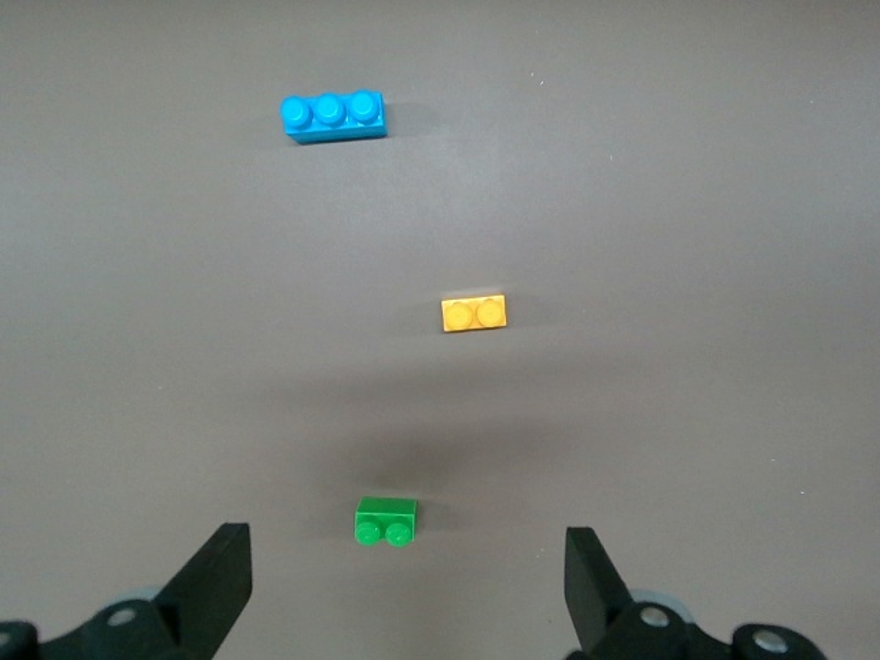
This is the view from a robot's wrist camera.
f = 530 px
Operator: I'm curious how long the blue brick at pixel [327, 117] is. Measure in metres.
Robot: 0.095 m
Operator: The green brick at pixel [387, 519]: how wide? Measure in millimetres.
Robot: 42 mm
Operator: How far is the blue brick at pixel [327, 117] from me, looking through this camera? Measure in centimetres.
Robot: 48.7 cm
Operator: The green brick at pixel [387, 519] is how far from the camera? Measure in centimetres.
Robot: 56.0 cm
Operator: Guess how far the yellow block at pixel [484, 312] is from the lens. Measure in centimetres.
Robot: 52.8 cm
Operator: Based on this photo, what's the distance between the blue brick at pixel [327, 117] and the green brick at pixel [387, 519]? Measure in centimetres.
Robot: 40.3 cm
